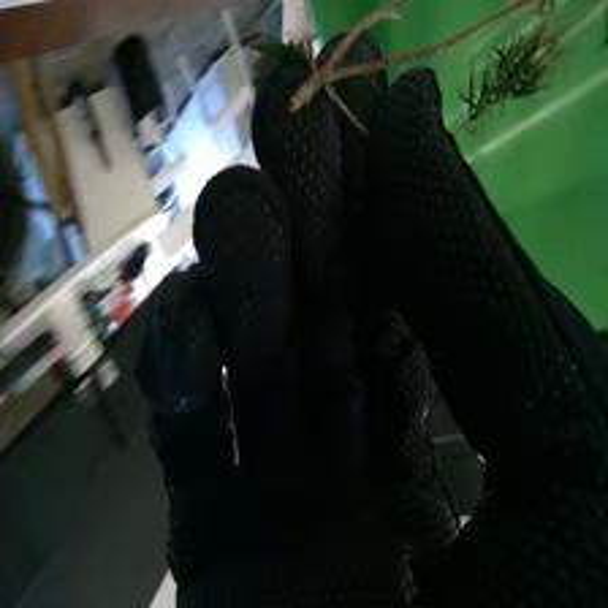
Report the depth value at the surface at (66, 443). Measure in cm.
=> 69.6
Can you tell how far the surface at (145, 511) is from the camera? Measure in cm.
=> 77.5
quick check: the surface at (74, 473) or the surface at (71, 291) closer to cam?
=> surface at (71, 291)
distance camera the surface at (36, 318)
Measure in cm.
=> 56.6
